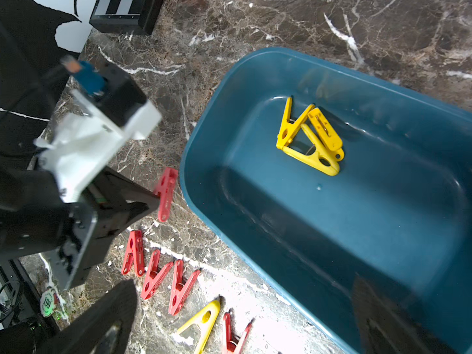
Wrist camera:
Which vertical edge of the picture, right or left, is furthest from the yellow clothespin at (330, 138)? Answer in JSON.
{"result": "left"}
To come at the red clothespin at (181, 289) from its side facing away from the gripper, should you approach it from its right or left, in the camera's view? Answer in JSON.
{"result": "left"}
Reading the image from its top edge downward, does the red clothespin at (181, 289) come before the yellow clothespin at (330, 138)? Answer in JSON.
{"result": "no"}
